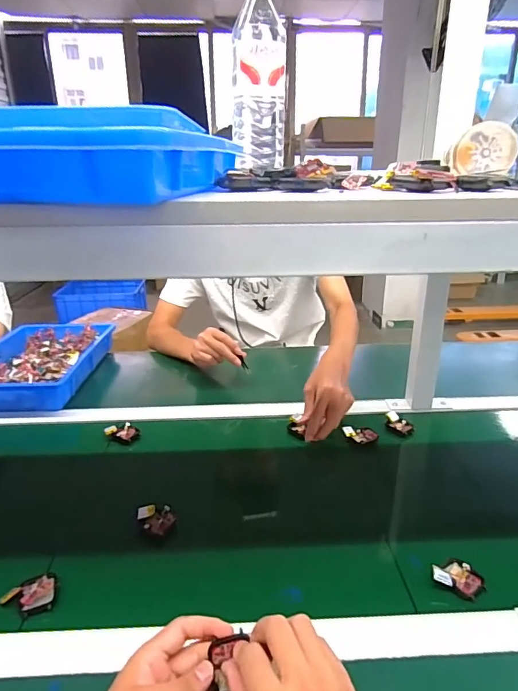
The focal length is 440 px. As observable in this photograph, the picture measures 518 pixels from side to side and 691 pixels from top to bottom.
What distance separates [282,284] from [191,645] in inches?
33.78

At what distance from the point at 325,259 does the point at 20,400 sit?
71.4cm

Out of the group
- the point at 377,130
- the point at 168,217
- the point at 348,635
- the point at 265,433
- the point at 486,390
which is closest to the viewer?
the point at 168,217

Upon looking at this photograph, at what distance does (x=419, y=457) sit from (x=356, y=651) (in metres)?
0.509

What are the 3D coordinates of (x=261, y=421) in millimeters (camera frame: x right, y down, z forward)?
(5, 174, 1025)

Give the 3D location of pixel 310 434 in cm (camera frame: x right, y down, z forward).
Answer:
(8.4, 14.5, 73.6)

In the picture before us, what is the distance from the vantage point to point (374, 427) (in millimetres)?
803

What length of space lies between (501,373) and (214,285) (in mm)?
872

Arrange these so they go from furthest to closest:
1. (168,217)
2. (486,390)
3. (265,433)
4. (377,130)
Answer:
(377,130)
(486,390)
(265,433)
(168,217)

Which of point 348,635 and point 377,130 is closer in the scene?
point 348,635

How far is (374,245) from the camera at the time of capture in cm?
32.2

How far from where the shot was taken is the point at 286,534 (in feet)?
3.930

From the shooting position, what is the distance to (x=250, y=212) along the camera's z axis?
314mm

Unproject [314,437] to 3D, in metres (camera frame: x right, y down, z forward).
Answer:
(0.091, 0.150, 0.735)

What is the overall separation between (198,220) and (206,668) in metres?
0.347

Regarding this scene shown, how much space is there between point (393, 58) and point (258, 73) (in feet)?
7.492

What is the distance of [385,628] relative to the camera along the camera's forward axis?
460 millimetres

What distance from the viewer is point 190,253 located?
32.2 cm

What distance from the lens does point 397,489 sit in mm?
939

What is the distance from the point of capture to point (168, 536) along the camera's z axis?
0.566 meters

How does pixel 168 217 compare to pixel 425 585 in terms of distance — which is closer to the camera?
pixel 168 217

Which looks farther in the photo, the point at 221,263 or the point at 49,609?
the point at 49,609

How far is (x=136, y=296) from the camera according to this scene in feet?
9.061
